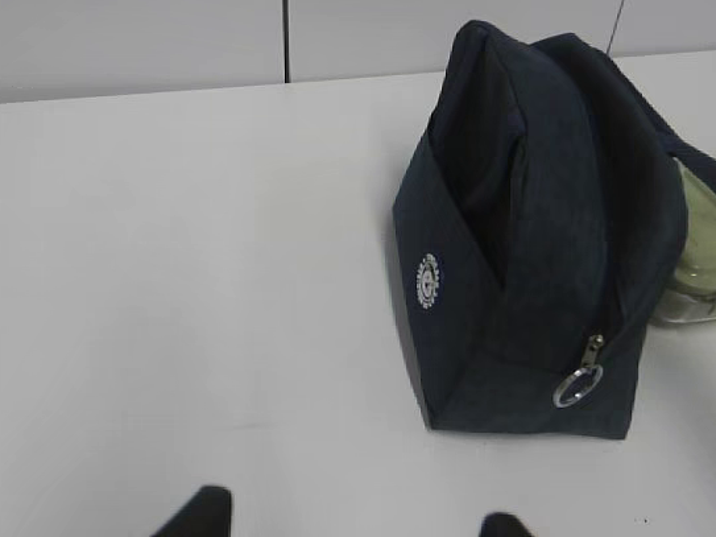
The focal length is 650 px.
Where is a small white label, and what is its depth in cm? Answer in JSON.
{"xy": [427, 280], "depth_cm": 40.4}
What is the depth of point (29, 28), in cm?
59.8
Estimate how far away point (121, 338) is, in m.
0.44
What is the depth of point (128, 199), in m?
0.54
